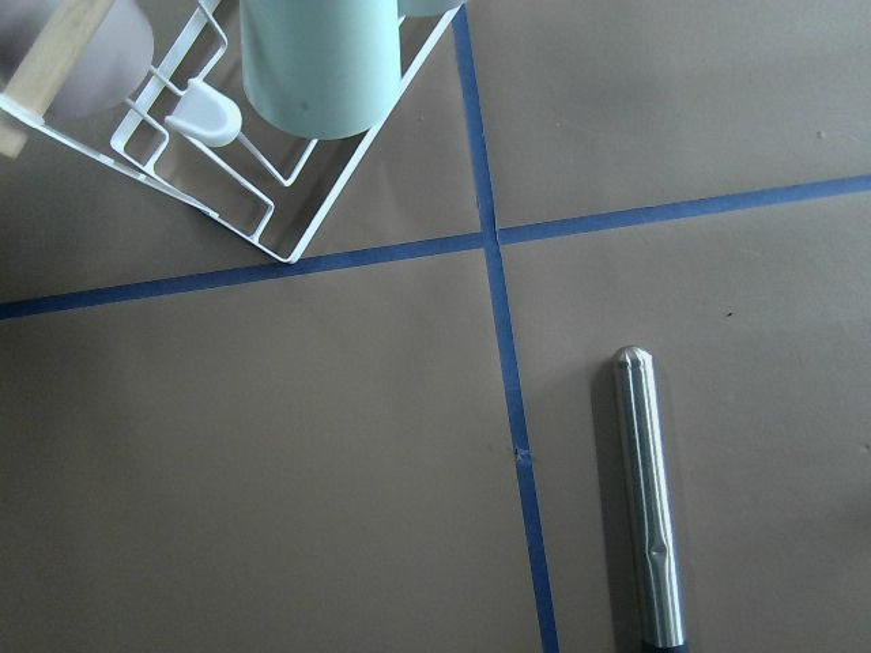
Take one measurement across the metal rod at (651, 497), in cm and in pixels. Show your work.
Actual span ≈ 2.1 cm
Endpoints: (630, 500), (667, 496)
Apparent span = sqrt((667 - 630)^2 + (500 - 496)^2) = 37 px
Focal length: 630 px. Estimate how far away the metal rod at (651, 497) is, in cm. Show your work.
Depth = focal length * actual span / apparent span = 630 * 2.1 / 37 = 35.8 cm
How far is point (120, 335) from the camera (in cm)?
39.1
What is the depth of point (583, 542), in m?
0.39
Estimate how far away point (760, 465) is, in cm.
38.3
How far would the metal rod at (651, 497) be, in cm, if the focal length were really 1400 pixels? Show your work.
Depth = focal length * actual span / apparent span = 1400 * 2.1 / 37 = 79.5 cm
